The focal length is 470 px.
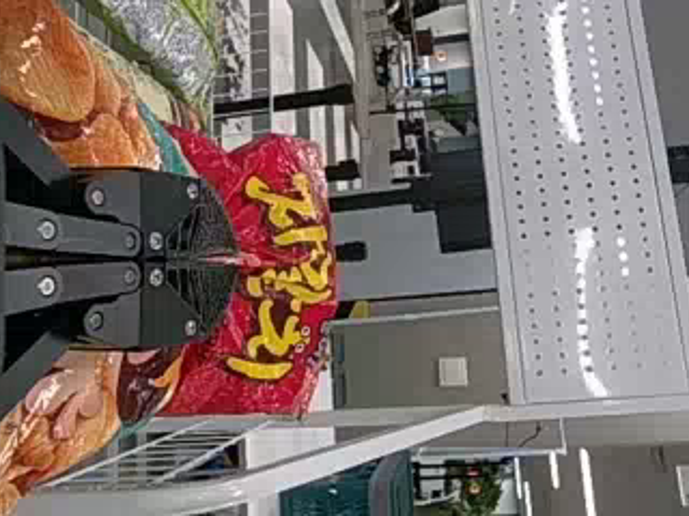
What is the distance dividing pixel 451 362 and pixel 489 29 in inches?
66.30

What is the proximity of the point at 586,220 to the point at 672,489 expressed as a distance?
2.74 metres

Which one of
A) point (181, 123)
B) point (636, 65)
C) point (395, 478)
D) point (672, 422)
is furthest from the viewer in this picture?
point (672, 422)

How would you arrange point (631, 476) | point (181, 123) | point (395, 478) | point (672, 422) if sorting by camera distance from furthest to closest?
1. point (631, 476)
2. point (672, 422)
3. point (395, 478)
4. point (181, 123)

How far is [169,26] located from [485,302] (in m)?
1.87

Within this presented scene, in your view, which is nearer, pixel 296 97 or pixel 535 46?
pixel 535 46

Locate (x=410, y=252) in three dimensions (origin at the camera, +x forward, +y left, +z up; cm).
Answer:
(215.9, -30.9, 2.5)

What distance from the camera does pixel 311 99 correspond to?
5.998 ft

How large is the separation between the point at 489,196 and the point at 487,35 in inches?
8.41

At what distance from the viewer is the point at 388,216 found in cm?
220.3

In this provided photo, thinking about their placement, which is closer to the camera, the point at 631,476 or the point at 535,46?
the point at 535,46

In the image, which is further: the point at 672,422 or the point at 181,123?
the point at 672,422

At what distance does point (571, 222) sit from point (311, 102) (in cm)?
151.2

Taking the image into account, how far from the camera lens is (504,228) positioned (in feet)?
1.64

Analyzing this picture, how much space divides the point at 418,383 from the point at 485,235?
2.883 ft

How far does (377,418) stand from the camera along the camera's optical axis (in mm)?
496

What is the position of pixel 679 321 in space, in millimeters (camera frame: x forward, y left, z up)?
(445, -345, -66)

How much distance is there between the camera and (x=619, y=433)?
1.85 m

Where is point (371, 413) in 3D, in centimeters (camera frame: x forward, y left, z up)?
(50.0, -3.0, -16.7)

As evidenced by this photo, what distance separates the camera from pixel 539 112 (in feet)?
1.70

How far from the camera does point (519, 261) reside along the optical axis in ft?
1.60

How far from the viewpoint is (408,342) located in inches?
83.07

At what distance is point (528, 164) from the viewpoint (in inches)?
19.90
